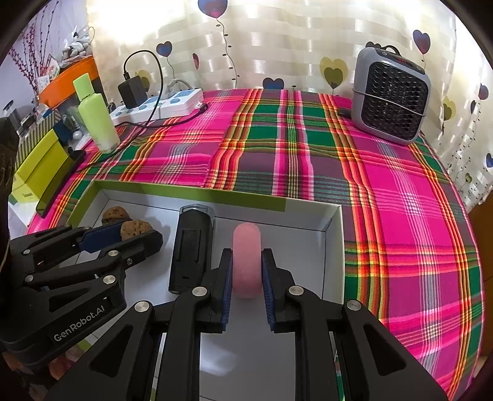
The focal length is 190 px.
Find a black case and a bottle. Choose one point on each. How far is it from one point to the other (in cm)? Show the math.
Black case: pixel (193, 247), depth ≈ 12.2 cm
Bottle: pixel (97, 119), depth ≈ 21.4 cm
Offset across the image ≈ 26.6 cm
Depth offset = 21.4 - 12.2 = 9.2 cm
Straight-line distance = √(offset across the image² + depth offset²) = √(26.6² + 9.2²) = 28.1 cm
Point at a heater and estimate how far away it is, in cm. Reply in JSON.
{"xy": [390, 96], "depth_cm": 15.8}
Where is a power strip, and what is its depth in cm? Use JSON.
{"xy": [160, 103], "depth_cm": 29.2}
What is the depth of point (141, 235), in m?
0.121
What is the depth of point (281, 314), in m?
0.066
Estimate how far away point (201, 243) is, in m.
0.126
